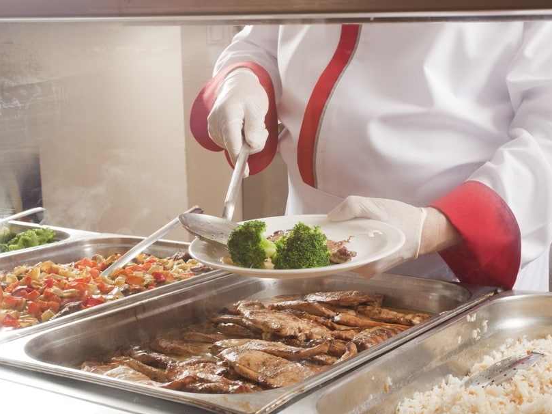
The overall length of the white plate works out to 0.23 meters.
The red cuff at pixel x=209, y=102 is roughly 0.14 meters across.
The estimated depth of the red cuff at pixel x=209, y=102 from the camera is 1.44 meters.
